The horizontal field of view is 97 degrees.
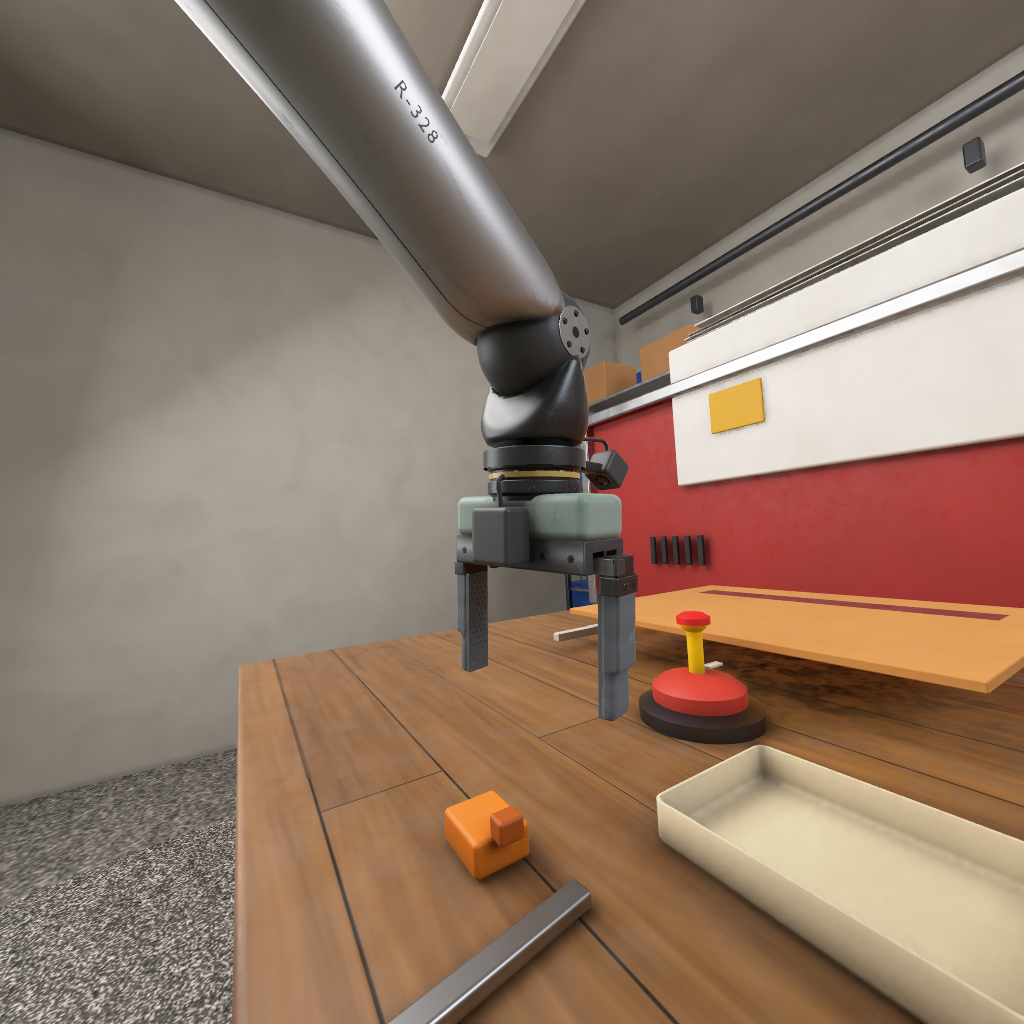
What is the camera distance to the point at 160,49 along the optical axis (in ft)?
6.237

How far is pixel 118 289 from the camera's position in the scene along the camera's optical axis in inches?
94.38

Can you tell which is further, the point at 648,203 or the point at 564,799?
the point at 648,203

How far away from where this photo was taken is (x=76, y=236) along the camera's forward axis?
232.4 centimetres

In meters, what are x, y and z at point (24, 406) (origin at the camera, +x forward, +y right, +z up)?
(2.178, -2.374, 0.514)

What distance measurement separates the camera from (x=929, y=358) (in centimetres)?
98.2

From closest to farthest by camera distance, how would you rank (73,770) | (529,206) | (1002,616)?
(1002,616), (73,770), (529,206)

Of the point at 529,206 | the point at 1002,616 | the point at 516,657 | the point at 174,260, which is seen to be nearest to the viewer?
the point at 1002,616

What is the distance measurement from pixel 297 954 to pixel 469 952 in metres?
0.111

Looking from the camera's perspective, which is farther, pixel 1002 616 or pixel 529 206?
pixel 529 206

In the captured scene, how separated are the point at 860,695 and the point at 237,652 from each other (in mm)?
2865

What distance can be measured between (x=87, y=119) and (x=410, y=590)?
2964mm

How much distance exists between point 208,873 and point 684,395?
7.623ft

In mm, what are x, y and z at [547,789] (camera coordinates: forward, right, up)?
(456, 36, -283)

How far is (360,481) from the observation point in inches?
117.29

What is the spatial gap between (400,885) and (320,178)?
334.8cm

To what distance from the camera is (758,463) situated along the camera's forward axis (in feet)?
4.296

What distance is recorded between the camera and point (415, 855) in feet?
1.215

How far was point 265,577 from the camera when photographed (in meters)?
2.654

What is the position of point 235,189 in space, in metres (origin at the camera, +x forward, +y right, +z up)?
(2.659, -1.643, 1.917)

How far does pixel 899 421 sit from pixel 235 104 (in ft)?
9.988

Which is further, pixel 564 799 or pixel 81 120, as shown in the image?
pixel 81 120

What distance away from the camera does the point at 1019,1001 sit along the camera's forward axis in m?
0.234
